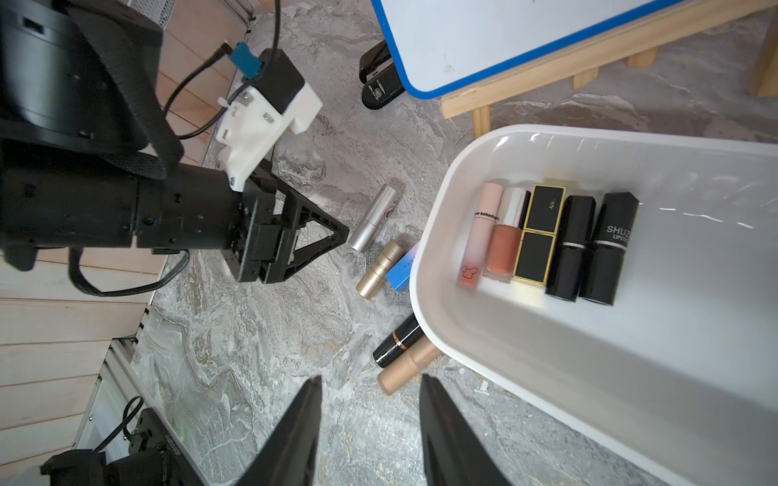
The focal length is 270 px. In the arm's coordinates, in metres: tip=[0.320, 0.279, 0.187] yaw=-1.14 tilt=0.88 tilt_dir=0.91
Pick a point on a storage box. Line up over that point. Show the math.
Storage box: at (694, 176)
Where the gripper would land: (459, 363)
Offset right in the picture ≈ 0.146 m
Offset up in the picture ≈ 0.106 m
Picture right, in the arm's axes = (cos(yaw), sin(yaw)) = (cos(-1.14), sin(-1.14)) = (0.418, -0.909)
Picture up, in the arm's axes = (-sin(yaw), cos(yaw)) = (0.909, 0.418)
Move = offset right * picture right + offset up * picture up = 0.146 * (0.418, -0.909) + 0.106 * (0.909, 0.418) = (0.157, -0.088) m
Target = tip + move = (0.320, 0.279) + (0.157, -0.088) = (0.477, 0.191) m
Distance to move = sqrt(0.157^2 + (-0.088)^2) = 0.180 m
Lined up before the move (within 0.02 m)? 0.180 >= 0.02, so no
